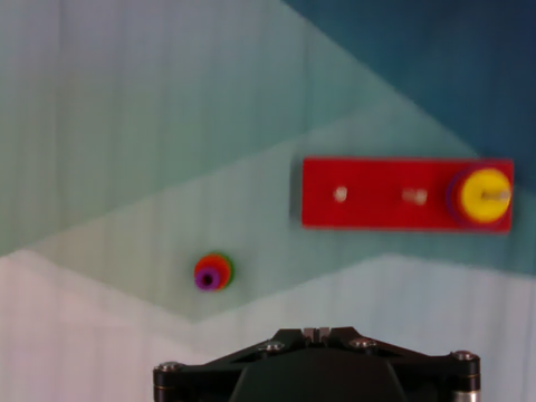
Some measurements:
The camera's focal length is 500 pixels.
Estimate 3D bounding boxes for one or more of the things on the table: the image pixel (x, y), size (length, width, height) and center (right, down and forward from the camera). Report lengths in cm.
- stacked colorful rings: [213, 271]; [2.9, 2.9, 2.5]; [-4.5, 5.9, 43.7] cm

